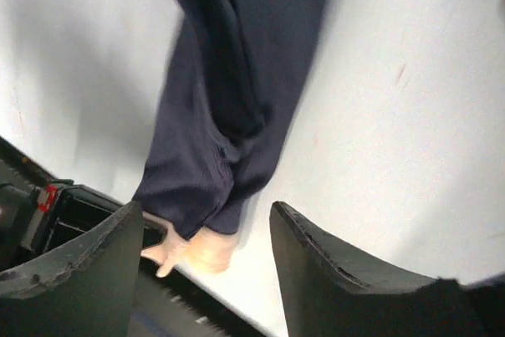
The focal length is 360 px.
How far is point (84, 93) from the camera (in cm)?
32.8
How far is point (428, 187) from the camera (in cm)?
21.3
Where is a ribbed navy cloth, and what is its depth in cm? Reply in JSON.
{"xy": [252, 7], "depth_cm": 22.3}
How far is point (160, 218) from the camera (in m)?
0.28
